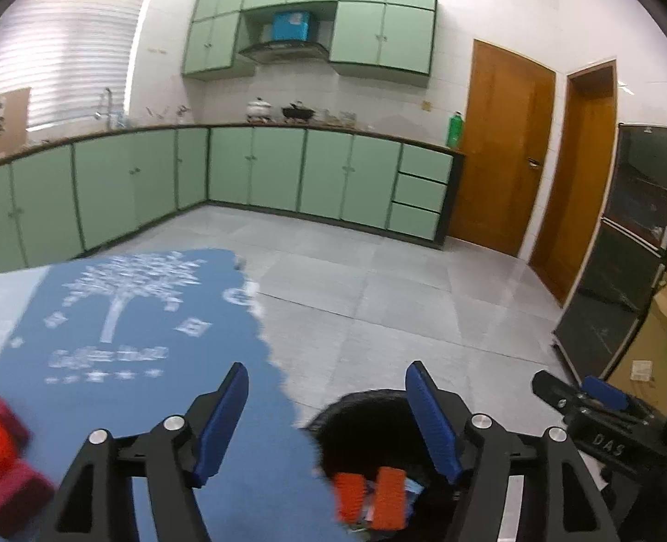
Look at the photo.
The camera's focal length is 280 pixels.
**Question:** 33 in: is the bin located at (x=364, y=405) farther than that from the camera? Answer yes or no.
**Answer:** No.

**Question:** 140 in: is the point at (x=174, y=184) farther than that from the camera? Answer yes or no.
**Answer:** No.

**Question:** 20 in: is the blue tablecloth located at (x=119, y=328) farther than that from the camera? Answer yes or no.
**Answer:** No.

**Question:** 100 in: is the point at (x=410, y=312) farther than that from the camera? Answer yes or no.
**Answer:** No.

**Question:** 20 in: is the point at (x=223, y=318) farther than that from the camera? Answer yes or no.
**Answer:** No.

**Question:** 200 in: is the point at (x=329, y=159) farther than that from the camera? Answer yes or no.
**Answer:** No.

